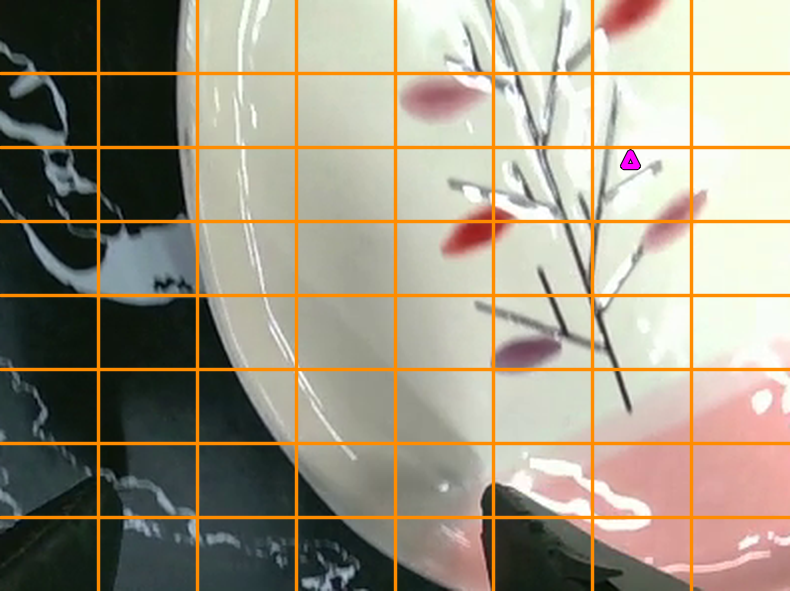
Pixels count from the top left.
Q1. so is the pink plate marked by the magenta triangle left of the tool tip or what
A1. No.

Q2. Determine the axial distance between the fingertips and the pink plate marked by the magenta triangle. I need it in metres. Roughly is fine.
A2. 0.03 metres.

